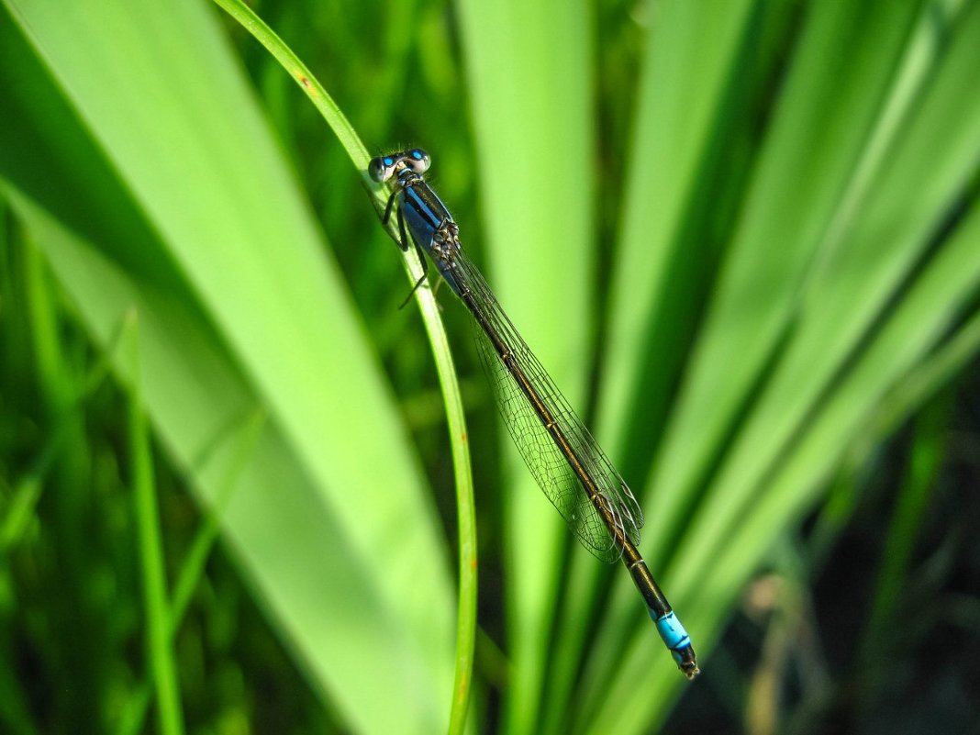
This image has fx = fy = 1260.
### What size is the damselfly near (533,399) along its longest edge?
3.1 cm

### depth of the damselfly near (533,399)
6.6 cm

